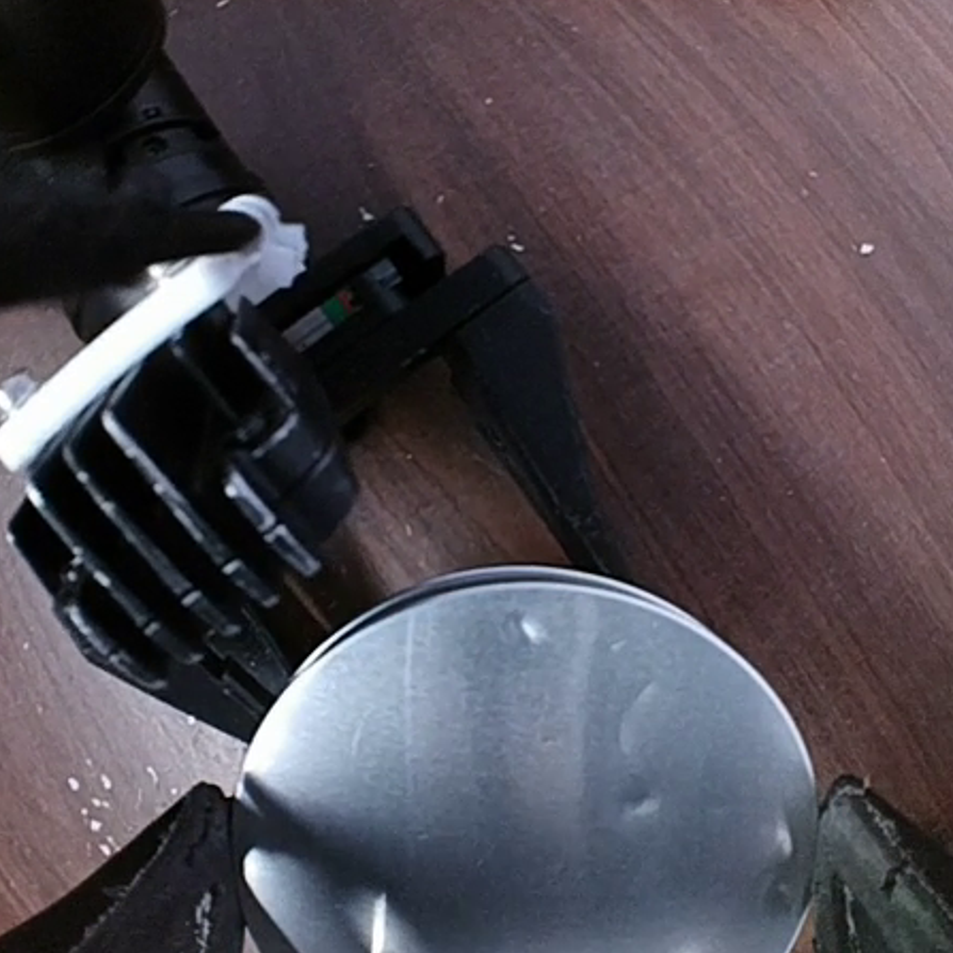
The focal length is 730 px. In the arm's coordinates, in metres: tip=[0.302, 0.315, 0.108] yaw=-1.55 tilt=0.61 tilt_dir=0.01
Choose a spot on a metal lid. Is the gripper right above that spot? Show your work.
Metal lid: at (527, 764)
Going straight down, the gripper lands at: (527, 828)
Error right in the image ≈ 0.000 m
Error up in the image ≈ 0.010 m
Image right, in the arm's axes = (cos(yaw), sin(yaw)) = (cos(-1.55), sin(-1.55)) = (0.021, -1.000)
Image up, in the arm's axes = (-sin(yaw), cos(yaw)) = (1.000, 0.021)
Move = error right · image right + error up · image up = 0.000 · (0.021, -1.000) + 0.010 · (1.000, 0.021) = (0.010, 0.000) m
Goal = tip + move = (0.302, 0.315) + (0.010, 0.000) = (0.312, 0.315) m
Distance to move = √(0.010² + 0.000²) = 0.010 m
Lined up (within 0.02 m)? 0.010 < 0.02, so yes
